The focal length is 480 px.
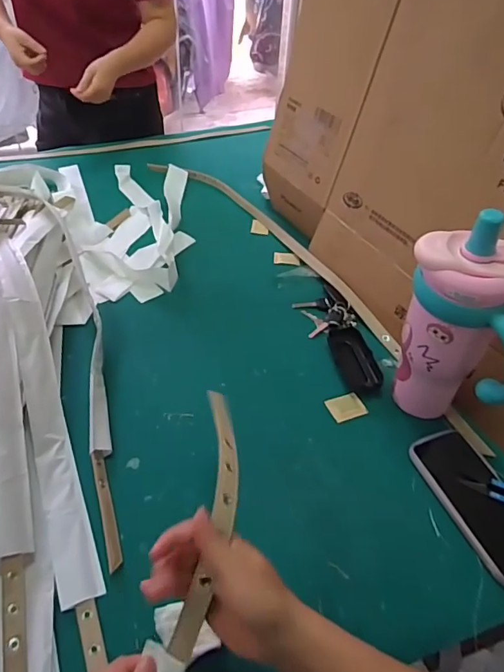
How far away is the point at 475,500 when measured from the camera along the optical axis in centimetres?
60.4

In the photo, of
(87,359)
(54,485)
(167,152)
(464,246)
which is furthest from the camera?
(167,152)

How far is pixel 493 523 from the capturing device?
58.6 centimetres

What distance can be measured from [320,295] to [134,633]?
558 mm

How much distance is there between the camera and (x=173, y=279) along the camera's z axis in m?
0.83

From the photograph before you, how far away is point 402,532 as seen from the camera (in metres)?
0.58

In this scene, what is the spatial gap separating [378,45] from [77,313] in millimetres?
633

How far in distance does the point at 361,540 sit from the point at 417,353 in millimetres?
222

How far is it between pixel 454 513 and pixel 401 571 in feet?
0.33

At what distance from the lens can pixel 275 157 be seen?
0.95m

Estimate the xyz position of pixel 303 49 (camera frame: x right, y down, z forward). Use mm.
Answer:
(93, -517, 819)

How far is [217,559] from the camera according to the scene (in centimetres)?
39.1

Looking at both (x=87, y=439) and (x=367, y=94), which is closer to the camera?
(x=87, y=439)

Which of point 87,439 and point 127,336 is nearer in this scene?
point 87,439

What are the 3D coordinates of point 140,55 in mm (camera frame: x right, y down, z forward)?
(-275, -691, 1088)

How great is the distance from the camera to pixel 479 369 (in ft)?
2.18

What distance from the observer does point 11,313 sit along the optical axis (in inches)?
25.57

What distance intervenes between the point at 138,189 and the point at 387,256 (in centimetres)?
60.9

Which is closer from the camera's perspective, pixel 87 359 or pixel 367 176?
pixel 87 359

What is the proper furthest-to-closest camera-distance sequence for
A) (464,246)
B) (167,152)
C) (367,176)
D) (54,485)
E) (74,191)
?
(167,152) → (74,191) → (367,176) → (54,485) → (464,246)

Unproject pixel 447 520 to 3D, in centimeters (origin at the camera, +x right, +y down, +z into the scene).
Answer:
(22.2, 20.7, 59.5)

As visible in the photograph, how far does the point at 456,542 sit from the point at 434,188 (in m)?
0.45

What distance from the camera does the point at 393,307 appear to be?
777 mm
